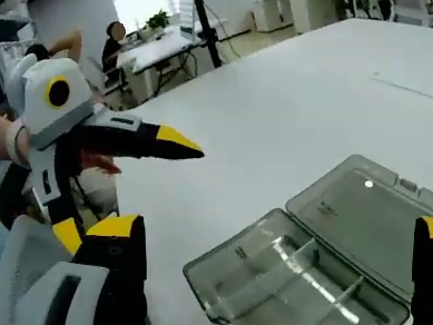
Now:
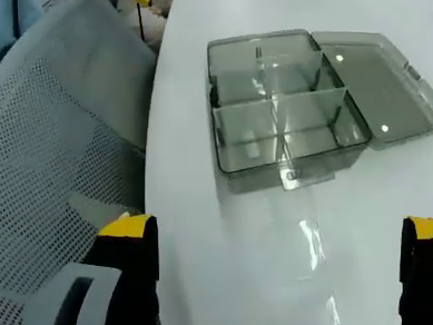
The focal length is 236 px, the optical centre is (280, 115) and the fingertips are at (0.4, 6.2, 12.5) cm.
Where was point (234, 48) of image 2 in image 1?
[213, 263]
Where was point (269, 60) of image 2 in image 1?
[257, 255]
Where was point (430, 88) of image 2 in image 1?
out of view
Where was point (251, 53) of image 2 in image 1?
[234, 258]
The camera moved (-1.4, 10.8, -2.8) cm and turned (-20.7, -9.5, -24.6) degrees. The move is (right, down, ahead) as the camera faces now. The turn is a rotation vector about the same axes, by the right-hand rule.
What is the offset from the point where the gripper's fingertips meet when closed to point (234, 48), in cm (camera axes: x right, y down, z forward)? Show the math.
Same point in image 1: (213, 263)
Lens distortion: too large to triangulate
Depth ≈ 25.2 cm
Right of the camera ≈ -5.2 cm
Down from the camera ≈ -7.5 cm
From the fingertips = (right, down, depth) - fingertips = (-5.2, -7.5, 25.2) - (0.4, 6.2, 12.5) = (-5.6, -13.7, 12.7) cm
Between the fingers? no
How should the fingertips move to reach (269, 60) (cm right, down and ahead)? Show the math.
Same point in image 1: (257, 255)
Lens distortion: too large to triangulate
Depth ≈ 28.2 cm
Right of the camera = (x - centre x) × depth / focal length = (269 - 280) × 28.2 / 236 = -1.3 cm
Down from the camera = (y - centre y) × depth / focal length = (60 - 115) × 28.2 / 236 = -6.6 cm
From the fingertips = (right, down, depth) - fingertips = (-1.3, -6.6, 28.2) - (0.4, 6.2, 12.5) = (-1.7, -12.8, 15.7) cm
Between the fingers? no
